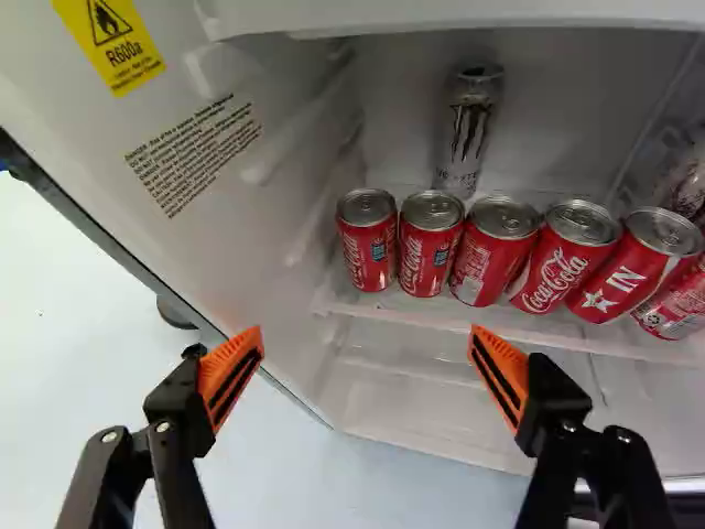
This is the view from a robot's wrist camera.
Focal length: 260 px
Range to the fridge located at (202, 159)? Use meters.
approximately 0.136 m
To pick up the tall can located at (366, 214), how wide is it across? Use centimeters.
approximately 5.0 cm
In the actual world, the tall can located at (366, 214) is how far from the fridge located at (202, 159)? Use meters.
approximately 0.130 m
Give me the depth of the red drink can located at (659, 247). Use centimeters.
approximately 18.5 cm
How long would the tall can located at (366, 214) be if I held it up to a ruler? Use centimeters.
approximately 10.8 cm
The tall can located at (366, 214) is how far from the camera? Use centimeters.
approximately 23.3 cm
